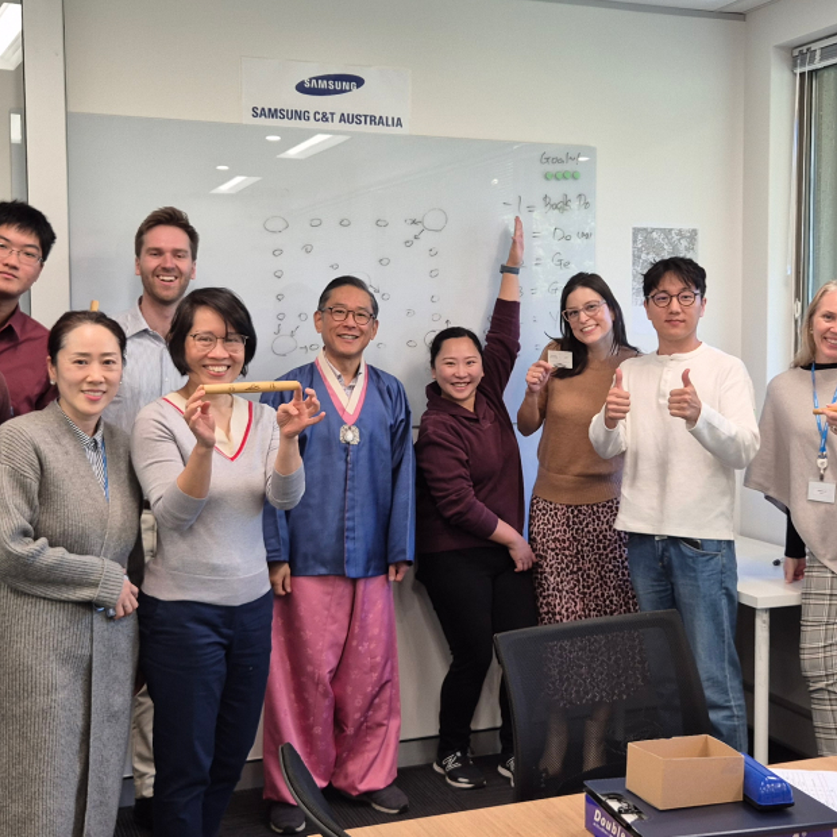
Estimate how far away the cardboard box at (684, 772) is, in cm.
149.2
